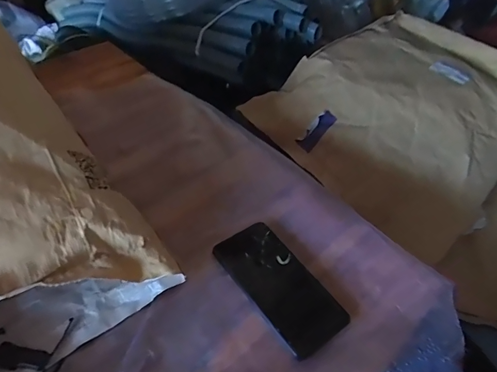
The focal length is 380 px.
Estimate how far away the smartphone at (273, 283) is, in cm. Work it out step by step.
Opposite edges: (238, 233), (327, 342)
Physical size parallel to the image plane: about 15.9 cm
Apparent size = sqrt((327 - 238)^2 + (342 - 233)^2) = 141 px
Distance = focal length * physical size / apparent size = 380 * 15.9 / 141 = 42.9 cm
